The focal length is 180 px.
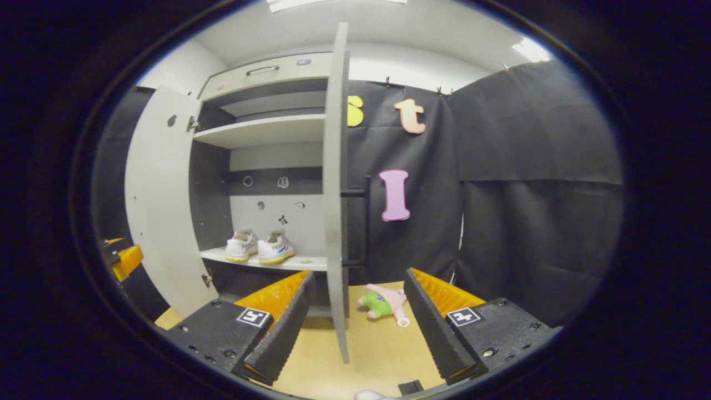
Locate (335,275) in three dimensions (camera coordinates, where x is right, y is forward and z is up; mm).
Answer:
(-23, 174, -85)

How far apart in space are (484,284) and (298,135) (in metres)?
1.240

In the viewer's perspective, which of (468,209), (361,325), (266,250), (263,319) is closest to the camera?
(263,319)

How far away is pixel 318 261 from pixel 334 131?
1.403 feet

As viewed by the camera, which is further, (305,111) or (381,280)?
(381,280)

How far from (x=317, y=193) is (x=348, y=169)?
0.341m

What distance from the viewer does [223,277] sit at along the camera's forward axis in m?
0.493

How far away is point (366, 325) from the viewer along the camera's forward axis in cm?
57.8

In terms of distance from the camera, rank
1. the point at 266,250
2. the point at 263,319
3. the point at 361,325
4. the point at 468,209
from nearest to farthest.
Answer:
the point at 263,319 → the point at 266,250 → the point at 361,325 → the point at 468,209

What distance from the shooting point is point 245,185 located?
652mm

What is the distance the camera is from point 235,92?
355mm

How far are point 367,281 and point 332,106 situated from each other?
1.058 m

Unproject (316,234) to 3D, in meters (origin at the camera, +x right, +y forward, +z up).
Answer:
(-0.166, 0.708, -0.139)

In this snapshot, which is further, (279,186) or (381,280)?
(381,280)

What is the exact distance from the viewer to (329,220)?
6.49 inches

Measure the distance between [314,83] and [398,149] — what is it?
67.0 centimetres

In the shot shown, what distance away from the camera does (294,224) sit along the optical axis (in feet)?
2.278

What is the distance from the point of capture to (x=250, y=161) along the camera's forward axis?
643 millimetres

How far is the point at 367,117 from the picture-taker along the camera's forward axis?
94.2 centimetres

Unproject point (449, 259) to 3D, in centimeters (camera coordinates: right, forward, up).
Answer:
(60.6, 101.3, -41.2)

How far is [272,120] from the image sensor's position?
1.273 feet

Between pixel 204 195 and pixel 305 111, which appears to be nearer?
pixel 204 195

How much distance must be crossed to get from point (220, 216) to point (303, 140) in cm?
48.8
